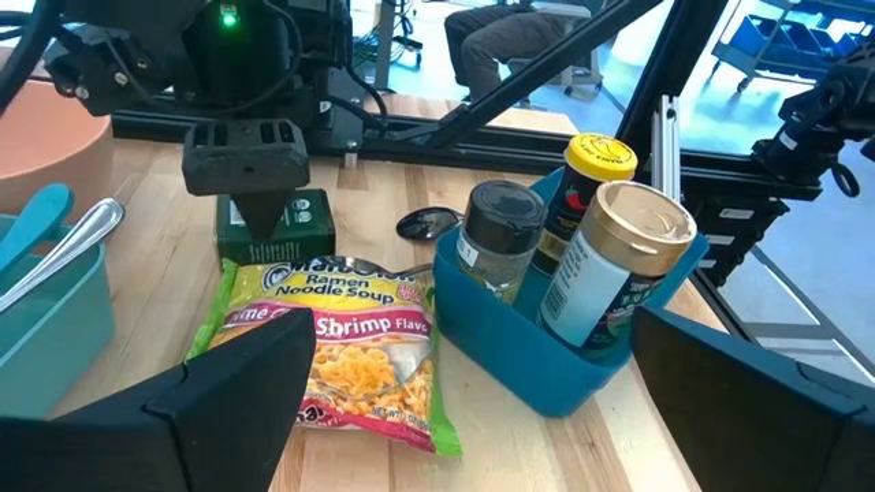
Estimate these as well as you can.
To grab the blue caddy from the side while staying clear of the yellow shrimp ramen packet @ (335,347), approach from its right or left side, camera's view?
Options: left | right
right
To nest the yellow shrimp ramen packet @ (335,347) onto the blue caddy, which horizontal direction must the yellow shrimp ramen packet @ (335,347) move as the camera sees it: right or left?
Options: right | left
right
